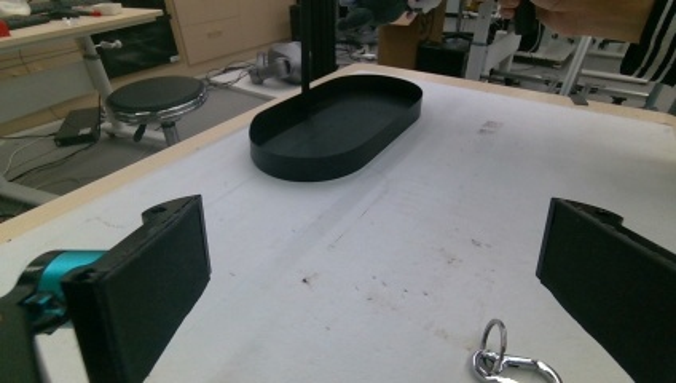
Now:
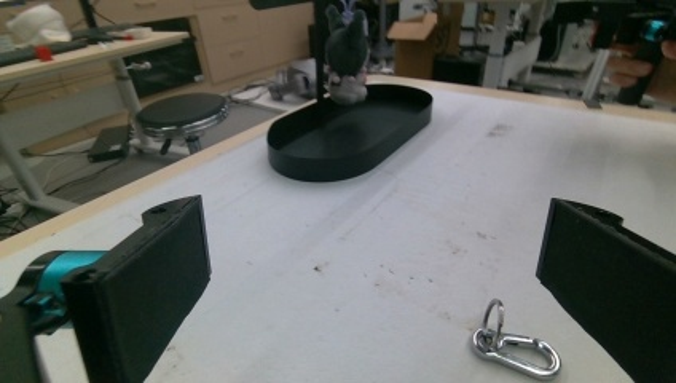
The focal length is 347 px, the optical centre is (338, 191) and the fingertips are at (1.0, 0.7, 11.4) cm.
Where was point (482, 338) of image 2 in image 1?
[482, 360]
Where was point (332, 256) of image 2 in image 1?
[321, 266]
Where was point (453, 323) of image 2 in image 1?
[451, 342]
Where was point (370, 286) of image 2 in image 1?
[362, 300]
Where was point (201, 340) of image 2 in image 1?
[181, 365]
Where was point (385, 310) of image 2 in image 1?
[378, 328]
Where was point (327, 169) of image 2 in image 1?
[314, 168]
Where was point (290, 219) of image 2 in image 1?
[276, 223]
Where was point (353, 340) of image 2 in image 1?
[346, 363]
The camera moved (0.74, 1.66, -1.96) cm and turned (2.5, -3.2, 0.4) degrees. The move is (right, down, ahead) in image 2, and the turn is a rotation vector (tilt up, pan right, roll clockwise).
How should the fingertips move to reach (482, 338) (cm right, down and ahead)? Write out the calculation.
Same point in image 1: (482, 360)
Lens distortion: small
Without the rotation = (482, 360) rotated by (-2.5, 3.2, -0.4) degrees = (510, 383)
Parallax in y = 383 − 338 = 45 px
Pixels from centre = 383 − 191 = 192 px
Depth = (focal length × move down − pixels from centre × move ahead) / parallax = (347 × 1.66 − 192 × (-1.96)) / 45 = (576.02 − (-376.32)) / 45 = 952.34 / 45 = 21.2 cm
Right of the camera ≈ 8.9 cm
Down from the camera ≈ 9.1 cm
From the fingertips = (right, down, depth) − fingertips = (8.9, 9.1, 21.2) − (1.0, 0.7, 11.4) = (7.9, 8.4, 9.8) cm
Between the fingers? no
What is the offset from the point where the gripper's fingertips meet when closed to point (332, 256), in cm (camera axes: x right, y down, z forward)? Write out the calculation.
Same point in image 1: (321, 266)
Lens distortion: small
Without the rotation = (321, 266) rotated by (-2.5, 3.2, -0.4) degrees = (341, 282)
Parallax in y = 282 − 256 = 26 px
Pixels from centre = 282 − 191 = 91 px
Depth = (focal length × move down − pixels from centre × move ahead) / parallax = (347 × 1.66 − 91 × (-1.96)) / 26 = (576.02 − (-178.36)) / 26 = 754.38 / 26 = 29.0 cm
Right of the camera = (x − centre x) × depth / focal length = (332 − 338) × 29.0 / 347 = -0.5 cm
Down from the camera = (y − centre y) × depth / focal length = (256 − 191) × 29.0 / 347 = 5.4 cm
From the fingertips = (right, down, depth) − fingertips = (-0.5, 5.4, 29.0) − (1.0, 0.7, 11.4) = (-1.5, 4.7, 17.6) cm
Between the fingers? no
